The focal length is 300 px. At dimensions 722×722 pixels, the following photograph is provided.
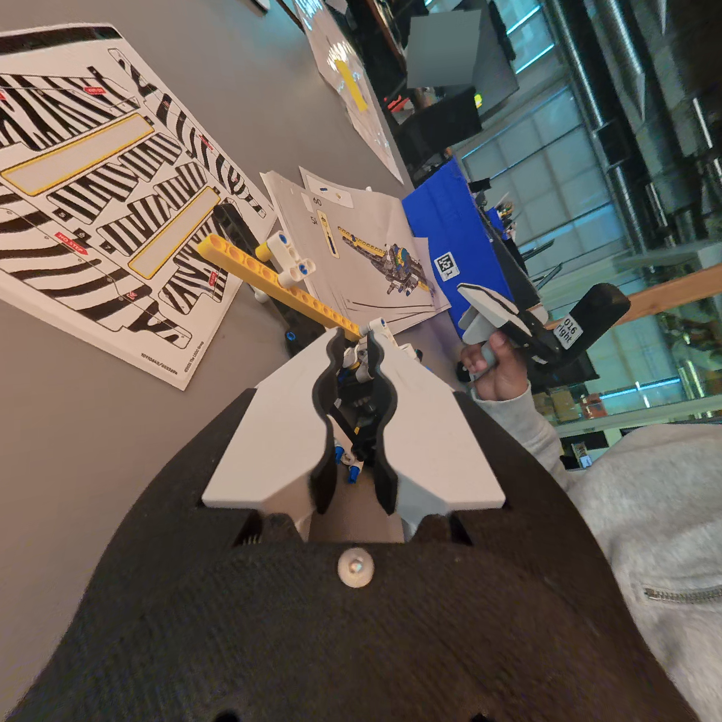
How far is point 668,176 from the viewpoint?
3.830 m

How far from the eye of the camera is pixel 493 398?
40.4cm

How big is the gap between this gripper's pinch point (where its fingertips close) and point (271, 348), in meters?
0.047

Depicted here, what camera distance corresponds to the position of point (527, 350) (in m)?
0.350

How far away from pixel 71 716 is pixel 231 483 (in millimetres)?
35

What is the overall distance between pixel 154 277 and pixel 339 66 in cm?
56.6

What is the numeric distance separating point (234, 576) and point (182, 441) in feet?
0.234

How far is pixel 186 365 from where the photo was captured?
0.116m

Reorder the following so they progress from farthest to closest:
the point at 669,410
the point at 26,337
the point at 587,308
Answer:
the point at 669,410 > the point at 587,308 > the point at 26,337

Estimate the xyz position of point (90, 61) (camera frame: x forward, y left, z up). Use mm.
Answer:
(126, 113, 125)

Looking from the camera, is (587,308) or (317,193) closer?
(317,193)

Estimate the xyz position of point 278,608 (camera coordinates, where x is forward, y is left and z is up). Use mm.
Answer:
(45, 12, -37)

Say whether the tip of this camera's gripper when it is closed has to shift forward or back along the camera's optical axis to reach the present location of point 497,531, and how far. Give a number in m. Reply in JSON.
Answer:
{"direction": "back", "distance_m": 0.094}

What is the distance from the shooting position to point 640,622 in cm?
20.6

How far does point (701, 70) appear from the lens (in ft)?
10.008

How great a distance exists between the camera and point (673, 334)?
4993 millimetres

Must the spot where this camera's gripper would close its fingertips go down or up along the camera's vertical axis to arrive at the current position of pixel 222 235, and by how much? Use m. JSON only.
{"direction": "up", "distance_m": 0.050}

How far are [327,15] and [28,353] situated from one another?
0.737 m

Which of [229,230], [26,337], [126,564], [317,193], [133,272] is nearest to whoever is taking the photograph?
[126,564]

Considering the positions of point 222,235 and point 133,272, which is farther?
point 222,235

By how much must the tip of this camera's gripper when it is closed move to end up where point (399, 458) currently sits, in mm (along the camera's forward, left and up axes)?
(-79, -9, -38)

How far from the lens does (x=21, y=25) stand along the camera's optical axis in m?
0.109

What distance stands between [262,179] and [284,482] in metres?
0.207

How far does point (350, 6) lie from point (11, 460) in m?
2.684

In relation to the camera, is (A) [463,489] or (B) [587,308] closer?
(A) [463,489]

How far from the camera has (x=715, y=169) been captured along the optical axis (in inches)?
122.46

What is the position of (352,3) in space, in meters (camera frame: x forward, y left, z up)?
(1.742, 0.049, 2.053)
